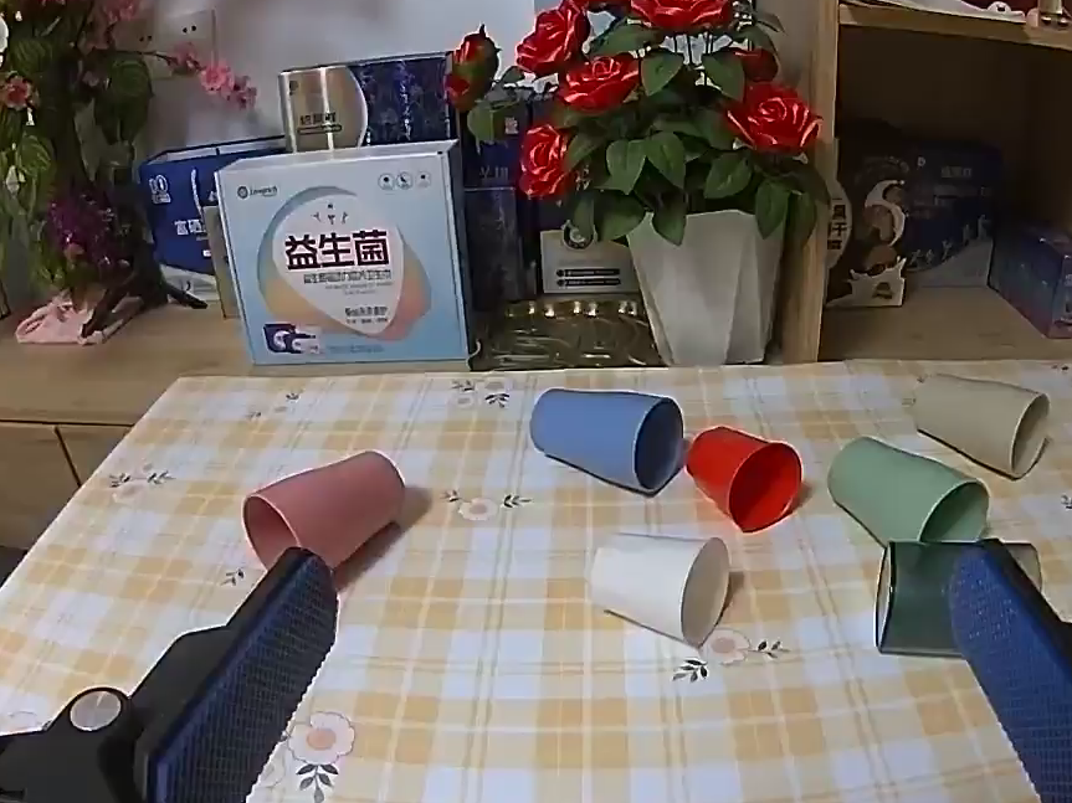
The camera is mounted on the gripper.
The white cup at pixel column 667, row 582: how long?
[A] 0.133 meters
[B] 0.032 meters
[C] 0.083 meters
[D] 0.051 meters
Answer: C
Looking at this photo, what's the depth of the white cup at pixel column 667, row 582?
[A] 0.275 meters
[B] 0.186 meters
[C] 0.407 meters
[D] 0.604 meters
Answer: C
